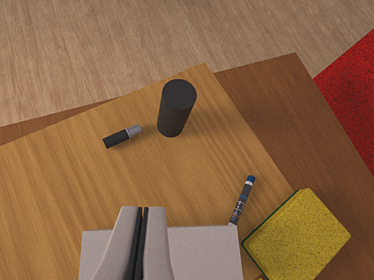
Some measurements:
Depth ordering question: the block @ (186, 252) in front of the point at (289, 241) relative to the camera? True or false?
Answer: true
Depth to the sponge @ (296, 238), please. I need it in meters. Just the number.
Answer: 0.274
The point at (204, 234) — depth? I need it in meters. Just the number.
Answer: 0.223
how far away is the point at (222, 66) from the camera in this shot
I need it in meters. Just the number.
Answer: 1.332
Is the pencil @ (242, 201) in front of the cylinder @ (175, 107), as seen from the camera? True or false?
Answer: false
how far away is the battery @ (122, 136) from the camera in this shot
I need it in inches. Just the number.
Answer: 11.3
